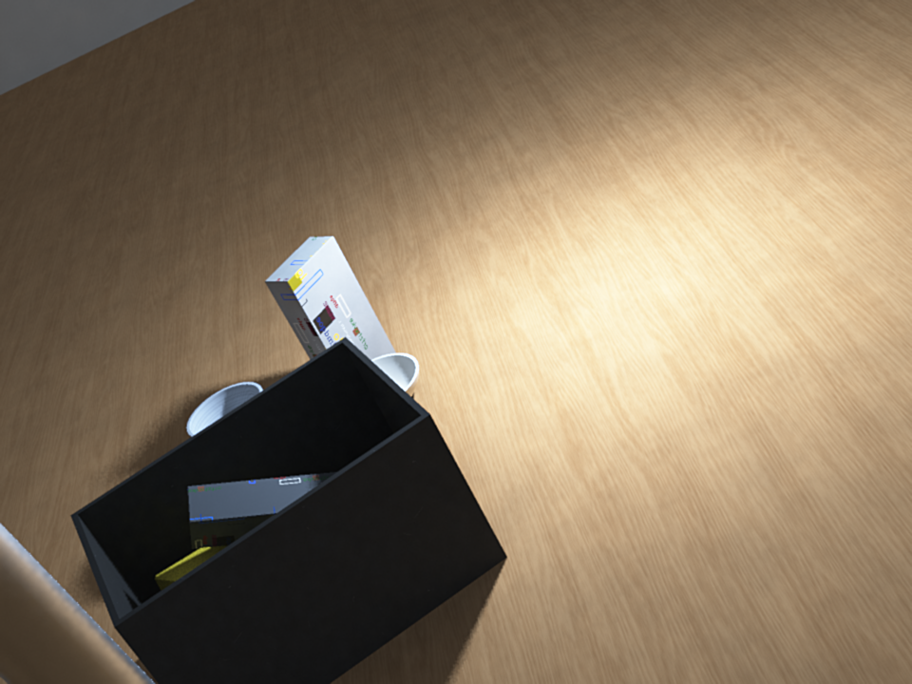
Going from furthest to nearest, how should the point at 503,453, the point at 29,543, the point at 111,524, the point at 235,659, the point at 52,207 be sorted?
the point at 52,207, the point at 29,543, the point at 503,453, the point at 111,524, the point at 235,659

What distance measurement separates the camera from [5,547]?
0.700 meters

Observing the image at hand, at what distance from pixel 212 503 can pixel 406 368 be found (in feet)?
1.189

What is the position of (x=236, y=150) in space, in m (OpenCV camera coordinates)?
(-0.402, -0.350, 2.359)

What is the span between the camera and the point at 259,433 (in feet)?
4.004

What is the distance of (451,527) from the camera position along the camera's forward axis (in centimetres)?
111.0

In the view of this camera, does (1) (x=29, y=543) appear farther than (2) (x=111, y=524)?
Yes

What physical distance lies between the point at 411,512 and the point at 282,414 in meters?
0.201

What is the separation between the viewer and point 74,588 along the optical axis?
4.577 ft

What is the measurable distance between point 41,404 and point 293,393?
73.2cm

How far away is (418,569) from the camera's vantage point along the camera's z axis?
3.640 ft

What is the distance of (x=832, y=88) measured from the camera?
160.7cm

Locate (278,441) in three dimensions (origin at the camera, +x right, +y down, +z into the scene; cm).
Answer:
(-16.9, 9.5, 123.2)

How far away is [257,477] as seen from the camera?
123.5 cm

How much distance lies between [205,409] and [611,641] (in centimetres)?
56.2

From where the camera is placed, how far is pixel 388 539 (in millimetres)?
1086

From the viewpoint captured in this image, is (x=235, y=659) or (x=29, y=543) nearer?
(x=235, y=659)

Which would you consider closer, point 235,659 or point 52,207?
point 235,659

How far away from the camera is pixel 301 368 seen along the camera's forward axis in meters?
1.218

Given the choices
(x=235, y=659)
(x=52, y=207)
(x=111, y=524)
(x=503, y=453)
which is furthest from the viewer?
(x=52, y=207)

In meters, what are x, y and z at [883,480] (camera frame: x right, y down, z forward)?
(0.344, 0.111, 1.036)

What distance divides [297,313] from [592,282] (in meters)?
0.335

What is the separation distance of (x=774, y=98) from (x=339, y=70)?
1.073 metres
